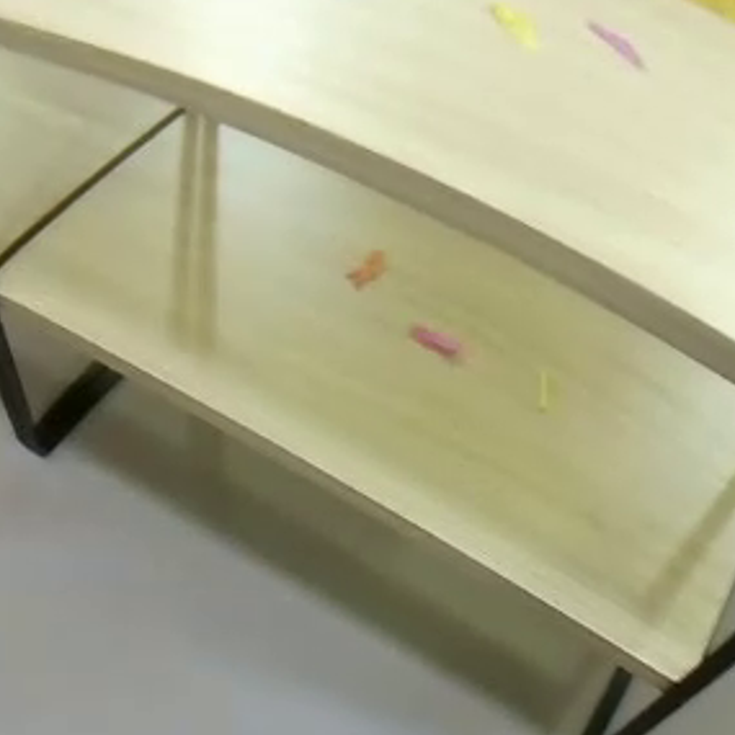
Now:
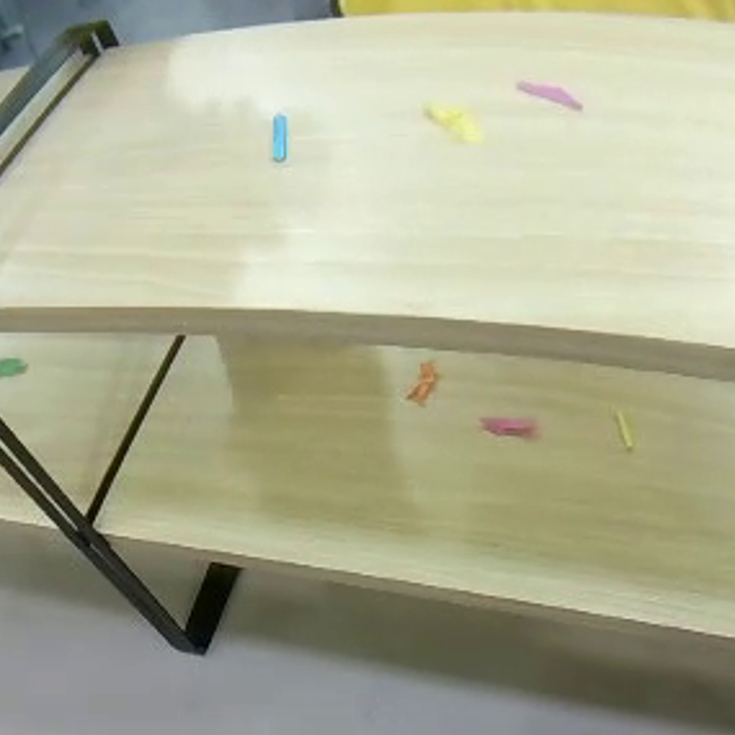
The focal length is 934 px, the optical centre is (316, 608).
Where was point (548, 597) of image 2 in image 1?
[411, 513]
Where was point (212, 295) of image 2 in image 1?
[218, 78]
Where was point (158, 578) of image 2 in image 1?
[30, 363]
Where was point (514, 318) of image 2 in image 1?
[510, 212]
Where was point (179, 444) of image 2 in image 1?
[105, 236]
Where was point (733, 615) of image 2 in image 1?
[585, 600]
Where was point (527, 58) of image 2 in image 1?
[612, 5]
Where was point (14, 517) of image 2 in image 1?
out of view
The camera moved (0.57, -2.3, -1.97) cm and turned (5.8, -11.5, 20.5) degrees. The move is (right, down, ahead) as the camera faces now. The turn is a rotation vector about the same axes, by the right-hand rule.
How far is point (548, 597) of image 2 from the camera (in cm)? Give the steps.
Same point in image 1: (411, 513)
Lens distortion: small
Corrected for the turn = (411, 513) rotated by (-5.8, 11.5, -20.5) degrees = (577, 542)
Disparity in y = 542 − 597 = -55 px
Pixels from centre = 542 − 608 = -66 px
Depth = (focal length × move down − pixels from centre × move ahead) ÷ disparity = (934 × (-2.3) − (-66) × (-1.97)) ÷ (-55) = (-2148.2 − 130.02) ÷ (-55) = -2278.22 ÷ (-55) = 41.4 cm
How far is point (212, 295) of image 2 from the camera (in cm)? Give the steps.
Same point in image 1: (218, 78)
Lens distortion: too large to triangulate
Estimated depth ≈ 30.7 cm
